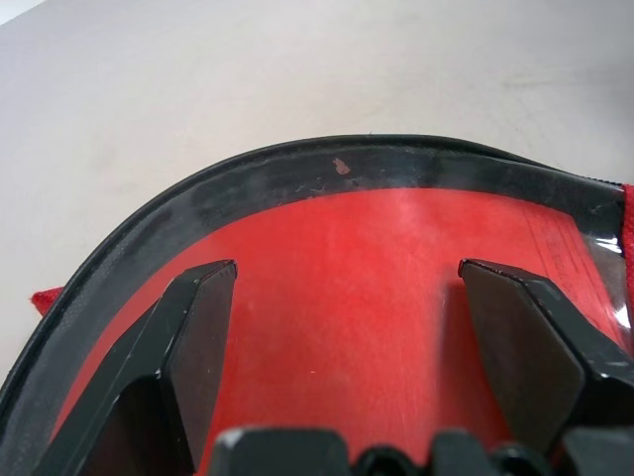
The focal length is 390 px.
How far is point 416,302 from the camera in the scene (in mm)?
107

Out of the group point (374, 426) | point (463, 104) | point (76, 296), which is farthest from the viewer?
point (463, 104)

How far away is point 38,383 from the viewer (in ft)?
0.35

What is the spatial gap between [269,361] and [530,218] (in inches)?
3.59

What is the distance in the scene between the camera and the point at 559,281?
109mm

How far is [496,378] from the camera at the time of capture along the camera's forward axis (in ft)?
0.28

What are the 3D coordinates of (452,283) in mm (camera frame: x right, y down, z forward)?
(37, 12, 110)

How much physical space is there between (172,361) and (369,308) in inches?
2.37

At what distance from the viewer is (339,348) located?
0.336 ft

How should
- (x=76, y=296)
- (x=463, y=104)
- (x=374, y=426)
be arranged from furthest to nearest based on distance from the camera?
(x=463, y=104), (x=76, y=296), (x=374, y=426)

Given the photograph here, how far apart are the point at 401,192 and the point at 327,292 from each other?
0.151 feet

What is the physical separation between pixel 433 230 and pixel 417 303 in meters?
0.03

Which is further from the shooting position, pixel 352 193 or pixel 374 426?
pixel 352 193

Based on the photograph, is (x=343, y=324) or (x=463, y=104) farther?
(x=463, y=104)

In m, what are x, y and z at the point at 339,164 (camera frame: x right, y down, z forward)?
(0.007, -0.029, 0.145)

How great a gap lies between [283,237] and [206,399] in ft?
0.21

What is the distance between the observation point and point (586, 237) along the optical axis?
116 mm

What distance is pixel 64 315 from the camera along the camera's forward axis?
4.70 inches

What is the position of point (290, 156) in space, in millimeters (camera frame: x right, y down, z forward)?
(-12, -32, 148)

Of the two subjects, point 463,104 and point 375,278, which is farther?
point 463,104

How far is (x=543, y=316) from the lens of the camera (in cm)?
6.8

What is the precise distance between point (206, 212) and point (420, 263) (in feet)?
0.25

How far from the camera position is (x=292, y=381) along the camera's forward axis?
98 mm
